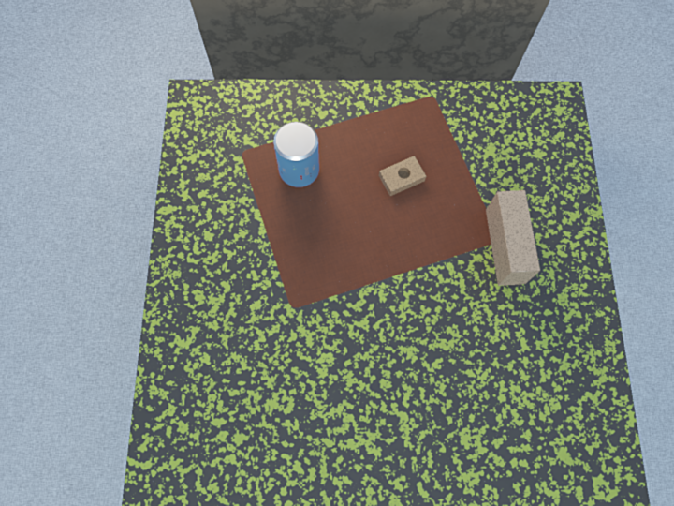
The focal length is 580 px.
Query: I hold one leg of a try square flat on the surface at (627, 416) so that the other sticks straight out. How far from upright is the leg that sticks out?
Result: Approximately 0 deg.
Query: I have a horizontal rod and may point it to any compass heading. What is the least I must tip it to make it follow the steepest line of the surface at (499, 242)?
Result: Approximately 90 deg.
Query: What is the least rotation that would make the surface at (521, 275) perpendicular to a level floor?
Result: Approximately 1 deg.
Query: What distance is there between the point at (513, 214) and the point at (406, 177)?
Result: Approximately 21 cm.
